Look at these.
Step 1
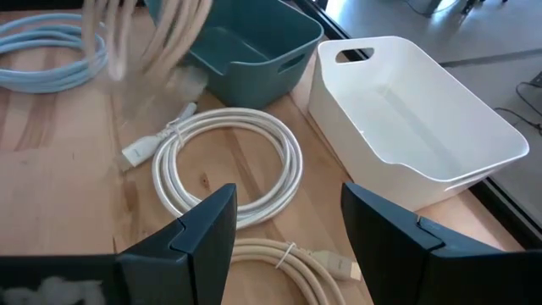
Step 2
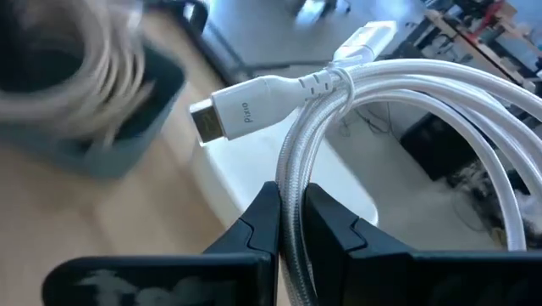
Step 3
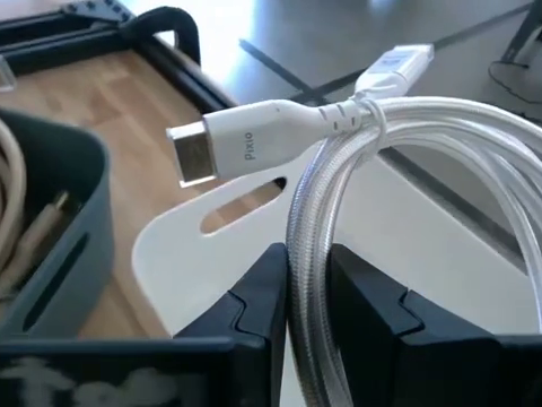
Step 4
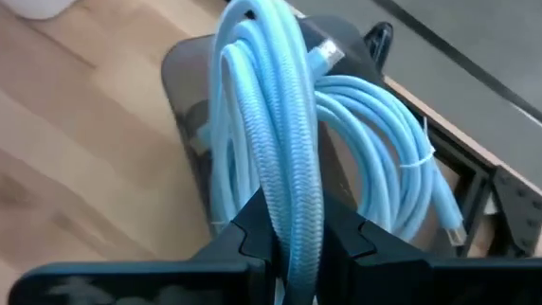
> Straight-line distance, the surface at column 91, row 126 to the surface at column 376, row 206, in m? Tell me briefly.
Around 0.220 meters.
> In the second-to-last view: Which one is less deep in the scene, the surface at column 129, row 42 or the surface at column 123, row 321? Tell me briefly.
The surface at column 123, row 321 is closest.
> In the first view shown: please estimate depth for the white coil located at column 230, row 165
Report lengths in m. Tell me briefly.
Depth: 0.287 meters.
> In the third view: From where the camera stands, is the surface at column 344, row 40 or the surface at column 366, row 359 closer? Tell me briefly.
The surface at column 366, row 359 is closer.
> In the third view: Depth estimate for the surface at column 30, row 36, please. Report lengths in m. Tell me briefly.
It's roughly 0.368 meters from the lens.
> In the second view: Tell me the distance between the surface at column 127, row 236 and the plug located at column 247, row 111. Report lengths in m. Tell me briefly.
roughly 0.206 meters
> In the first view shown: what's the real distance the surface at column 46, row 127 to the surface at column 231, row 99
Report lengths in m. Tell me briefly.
About 0.192 meters, straight-line.
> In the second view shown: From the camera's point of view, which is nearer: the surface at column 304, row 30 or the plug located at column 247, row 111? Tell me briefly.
The plug located at column 247, row 111, by the look of it.
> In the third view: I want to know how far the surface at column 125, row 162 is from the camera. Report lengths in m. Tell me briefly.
0.290 meters or so.
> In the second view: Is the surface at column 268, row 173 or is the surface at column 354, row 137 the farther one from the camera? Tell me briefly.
The surface at column 354, row 137 is further away.
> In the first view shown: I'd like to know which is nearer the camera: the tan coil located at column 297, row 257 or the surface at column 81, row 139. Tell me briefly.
The tan coil located at column 297, row 257, it seems.
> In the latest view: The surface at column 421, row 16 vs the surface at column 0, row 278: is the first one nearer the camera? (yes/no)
No
